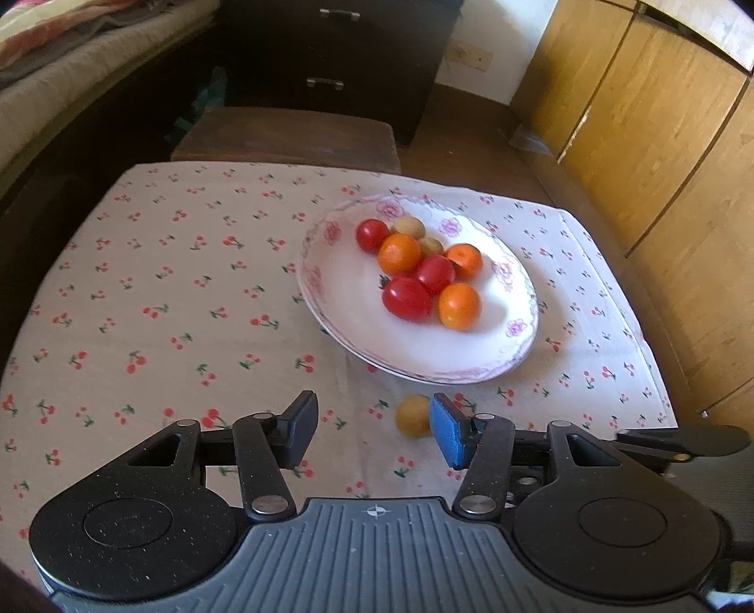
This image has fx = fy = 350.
Do you think the red tomato at (x=406, y=299) is too wide for the gripper fingers if they open to 50 millimeters? Nope
Which direction, right or left, would a robot push the orange at (x=459, y=303) to get it to the white flowered plate at (x=339, y=277)? left
